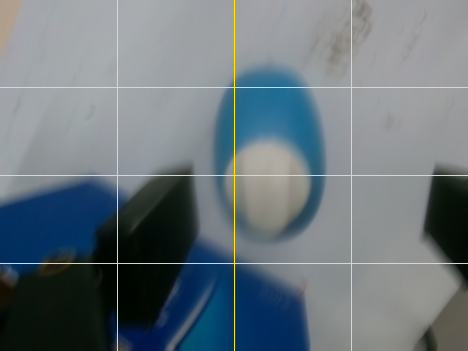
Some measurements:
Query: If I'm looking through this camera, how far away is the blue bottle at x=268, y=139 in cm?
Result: 12 centimeters
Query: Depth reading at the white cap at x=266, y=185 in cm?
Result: 11 centimeters
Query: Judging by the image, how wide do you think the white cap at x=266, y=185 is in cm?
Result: 3 centimeters
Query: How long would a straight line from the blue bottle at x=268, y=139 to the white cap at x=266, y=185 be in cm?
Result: 2 centimeters
